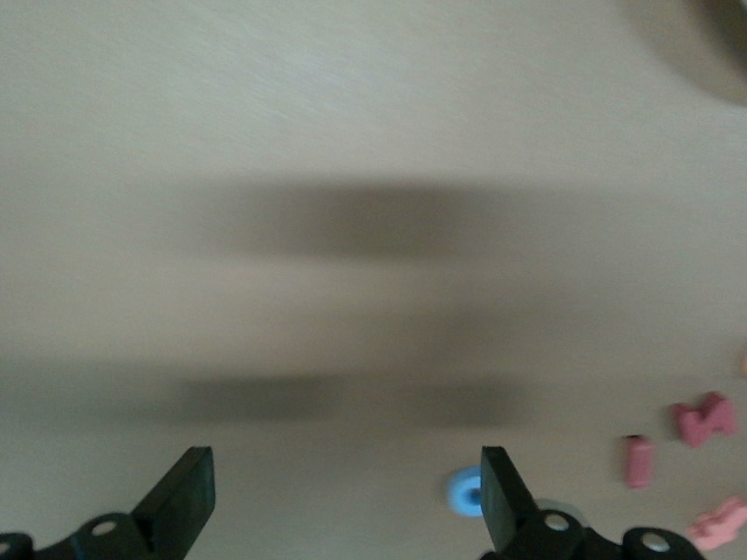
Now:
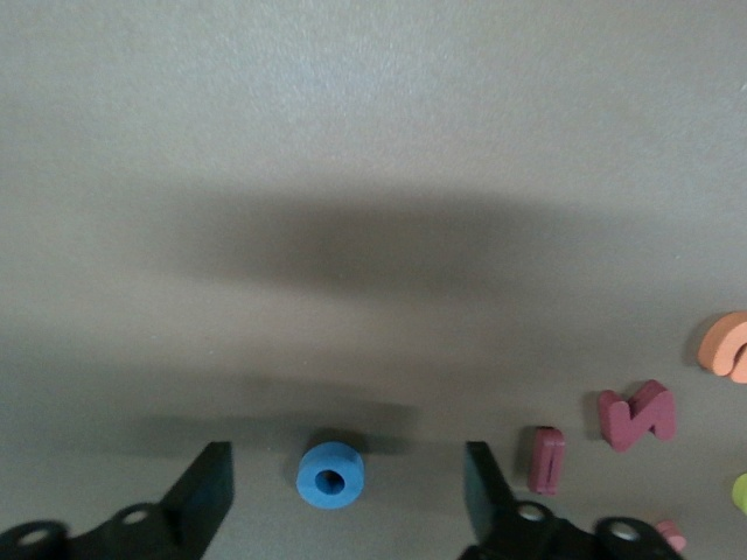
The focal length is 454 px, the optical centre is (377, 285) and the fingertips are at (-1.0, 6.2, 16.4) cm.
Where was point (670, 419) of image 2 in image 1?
[732, 420]
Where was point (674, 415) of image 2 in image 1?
[735, 417]
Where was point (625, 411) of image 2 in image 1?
[694, 417]
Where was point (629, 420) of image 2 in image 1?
[699, 424]
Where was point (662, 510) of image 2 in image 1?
[732, 488]
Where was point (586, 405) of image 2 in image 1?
[663, 414]
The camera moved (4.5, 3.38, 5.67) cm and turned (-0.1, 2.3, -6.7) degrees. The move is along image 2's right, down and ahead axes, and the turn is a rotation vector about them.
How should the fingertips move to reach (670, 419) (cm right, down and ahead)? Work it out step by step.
Same point in image 1: (732, 420)
Lens distortion: small
With the camera's turn undone = (732, 420) rotated by (0.1, -2.3, 6.7) degrees = (686, 453)
Shift in y = 453 − 419 = 34 px
Pixels from centre = 453 − 285 = 168 px
Depth = (focal length × move down − pixels from centre × move ahead) ÷ shift = (454 × 3.38 − 168 × 5.67) ÷ 34 = (1534.52 − 952.56) ÷ 34 = 581.96 ÷ 34 = 17.1 cm
Right of the camera ≈ 11.2 cm
Down from the camera ≈ 5.1 cm
From the fingertips = (right, down, depth) − fingertips = (11.2, 5.1, 17.1) − (-1.0, 6.2, 16.4) = (12.2, -1.1, 0.7) cm
Between the fingers? no
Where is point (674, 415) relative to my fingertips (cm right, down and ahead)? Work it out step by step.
Same point in image 1: (735, 417)
Lens distortion: small
With the camera's turn undone = (735, 417) rotated by (0.1, -2.3, 6.7) degrees = (689, 451)
Shift in y = 451 − 415 = 36 px
Pixels from centre = 451 − 285 = 166 px
Depth = (focal length × move down − pixels from centre × move ahead) ÷ shift = (454 × 3.38 − 166 × 5.67) ÷ 36 = (1534.52 − 941.22) ÷ 36 = 593.3 ÷ 36 = 16.5 cm
Right of the camera ≈ 11.0 cm
Down from the camera ≈ 4.8 cm
From the fingertips = (right, down, depth) − fingertips = (11.0, 4.8, 16.5) − (-1.0, 6.2, 16.4) = (12.0, -1.4, 0.1) cm
Between the fingers? no
